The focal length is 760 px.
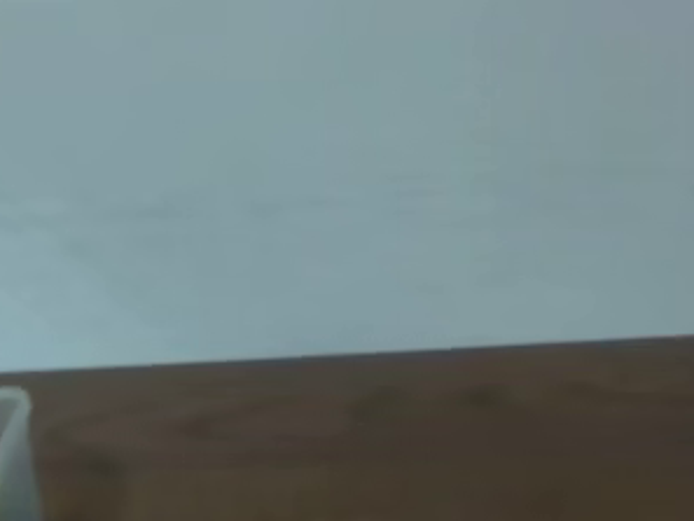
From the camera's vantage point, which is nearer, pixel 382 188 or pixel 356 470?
pixel 356 470

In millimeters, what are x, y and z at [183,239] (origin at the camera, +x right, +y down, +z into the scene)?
(-131, -16, 598)

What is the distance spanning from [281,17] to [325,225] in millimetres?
156

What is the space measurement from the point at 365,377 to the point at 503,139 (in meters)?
0.217

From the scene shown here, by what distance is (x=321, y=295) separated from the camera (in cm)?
61.5

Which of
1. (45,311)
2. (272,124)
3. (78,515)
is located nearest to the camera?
(78,515)

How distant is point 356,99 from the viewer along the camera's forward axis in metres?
0.555

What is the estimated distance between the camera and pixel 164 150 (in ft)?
1.874

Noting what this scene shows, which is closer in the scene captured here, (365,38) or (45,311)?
(365,38)

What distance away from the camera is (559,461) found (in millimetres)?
508

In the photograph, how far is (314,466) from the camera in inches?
20.24

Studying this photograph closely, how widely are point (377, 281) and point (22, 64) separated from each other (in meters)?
0.315

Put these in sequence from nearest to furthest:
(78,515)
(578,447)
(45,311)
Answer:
(78,515)
(578,447)
(45,311)

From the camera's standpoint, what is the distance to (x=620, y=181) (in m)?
0.577

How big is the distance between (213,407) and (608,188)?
0.344 meters

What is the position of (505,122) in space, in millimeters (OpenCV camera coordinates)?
(113, -98, 560)

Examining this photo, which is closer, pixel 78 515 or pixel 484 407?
pixel 78 515

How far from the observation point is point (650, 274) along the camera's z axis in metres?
0.610

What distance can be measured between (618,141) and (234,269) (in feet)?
0.993

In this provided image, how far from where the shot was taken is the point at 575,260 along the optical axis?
23.81 inches

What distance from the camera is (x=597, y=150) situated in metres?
0.568

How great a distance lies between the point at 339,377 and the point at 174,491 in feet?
0.592

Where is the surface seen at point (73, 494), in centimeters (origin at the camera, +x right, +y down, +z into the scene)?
(-18.7, 15.9, 49.7)
